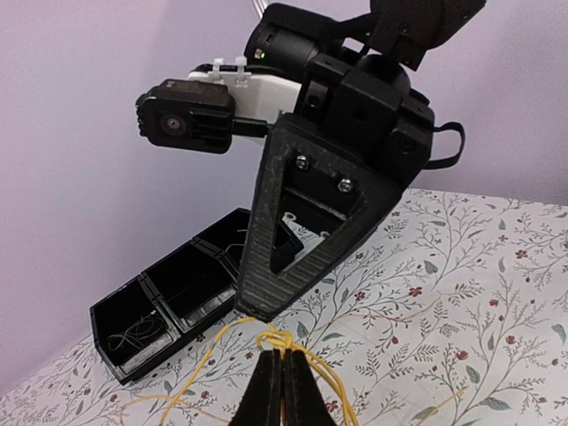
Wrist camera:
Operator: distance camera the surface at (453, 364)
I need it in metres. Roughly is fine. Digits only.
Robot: 0.24
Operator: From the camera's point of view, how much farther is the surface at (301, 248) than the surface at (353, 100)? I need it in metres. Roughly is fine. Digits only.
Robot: 0.38
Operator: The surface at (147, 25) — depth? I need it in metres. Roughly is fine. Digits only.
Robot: 0.54
